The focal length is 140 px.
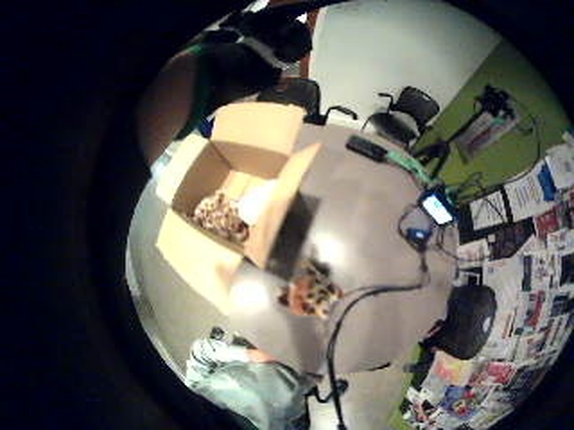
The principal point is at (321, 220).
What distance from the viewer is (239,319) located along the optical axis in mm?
280

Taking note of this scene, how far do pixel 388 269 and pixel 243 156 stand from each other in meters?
0.516

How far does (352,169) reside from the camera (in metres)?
0.454

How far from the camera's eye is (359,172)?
453 mm

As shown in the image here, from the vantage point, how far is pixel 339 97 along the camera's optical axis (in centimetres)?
121.1

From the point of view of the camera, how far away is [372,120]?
1119 mm

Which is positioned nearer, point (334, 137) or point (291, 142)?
point (291, 142)

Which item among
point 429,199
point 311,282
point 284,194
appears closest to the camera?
point 284,194

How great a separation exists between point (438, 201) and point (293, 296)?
486 millimetres

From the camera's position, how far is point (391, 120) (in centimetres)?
114.3

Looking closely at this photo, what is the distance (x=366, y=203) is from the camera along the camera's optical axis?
16.48 inches

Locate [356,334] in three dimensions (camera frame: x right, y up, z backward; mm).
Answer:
(98, -321, -297)

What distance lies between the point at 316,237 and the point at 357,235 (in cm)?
11.9

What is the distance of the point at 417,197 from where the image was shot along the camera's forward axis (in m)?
0.446

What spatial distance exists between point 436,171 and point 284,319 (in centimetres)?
85.2

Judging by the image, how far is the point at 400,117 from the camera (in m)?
1.194

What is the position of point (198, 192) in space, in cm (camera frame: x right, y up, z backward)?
(-35.8, 7.9, -30.1)

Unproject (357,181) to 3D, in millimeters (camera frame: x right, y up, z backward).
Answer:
(124, 128, -441)

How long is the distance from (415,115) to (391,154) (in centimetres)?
121.1

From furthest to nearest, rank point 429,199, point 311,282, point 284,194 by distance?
point 429,199 > point 311,282 > point 284,194

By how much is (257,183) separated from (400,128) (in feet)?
5.016
